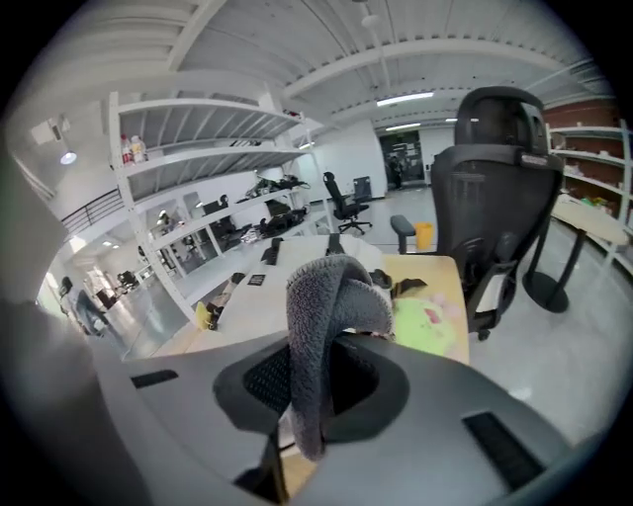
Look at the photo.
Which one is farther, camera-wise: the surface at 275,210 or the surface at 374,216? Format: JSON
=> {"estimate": "surface at 275,210"}
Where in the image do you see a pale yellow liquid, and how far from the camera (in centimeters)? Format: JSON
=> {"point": null, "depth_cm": null}
